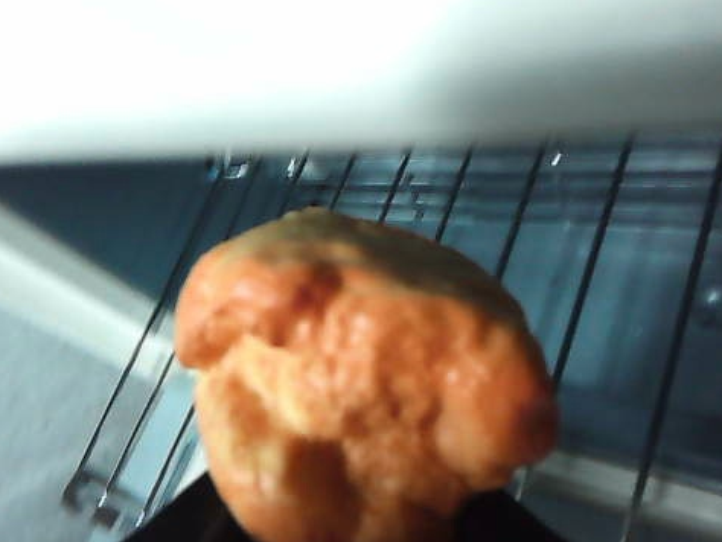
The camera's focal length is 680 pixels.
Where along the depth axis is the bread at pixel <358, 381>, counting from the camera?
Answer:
3.1 inches
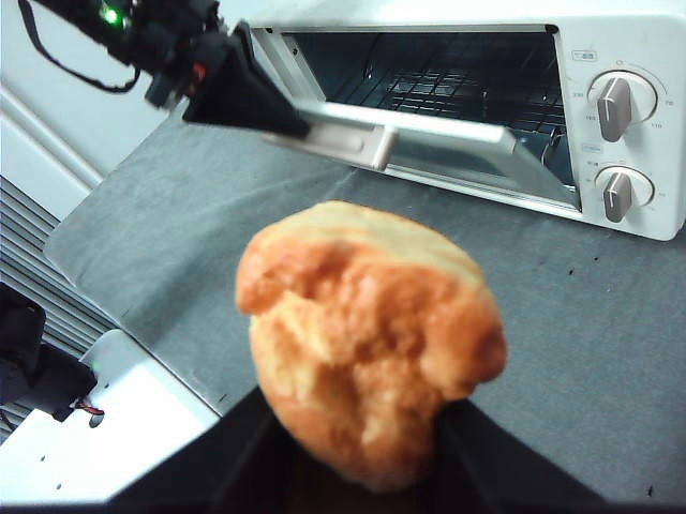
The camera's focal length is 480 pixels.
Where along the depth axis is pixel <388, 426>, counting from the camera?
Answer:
3.2 inches
